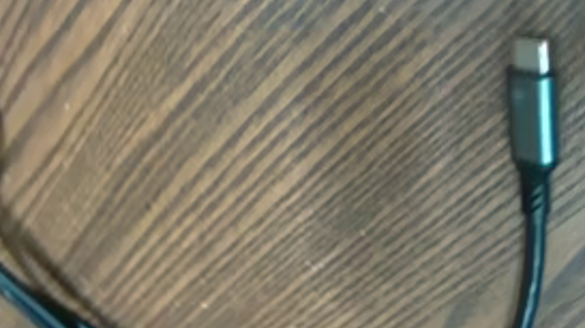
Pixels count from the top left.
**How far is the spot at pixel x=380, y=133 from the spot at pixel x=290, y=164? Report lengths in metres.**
0.028

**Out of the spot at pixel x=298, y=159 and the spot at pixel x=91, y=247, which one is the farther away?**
spot at pixel x=91, y=247

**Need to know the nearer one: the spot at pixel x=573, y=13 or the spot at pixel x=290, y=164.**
spot at pixel x=573, y=13

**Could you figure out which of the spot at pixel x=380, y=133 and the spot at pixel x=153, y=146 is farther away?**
spot at pixel x=153, y=146

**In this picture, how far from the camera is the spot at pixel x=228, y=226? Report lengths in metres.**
0.203

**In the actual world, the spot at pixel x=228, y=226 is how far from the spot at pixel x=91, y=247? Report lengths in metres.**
0.054

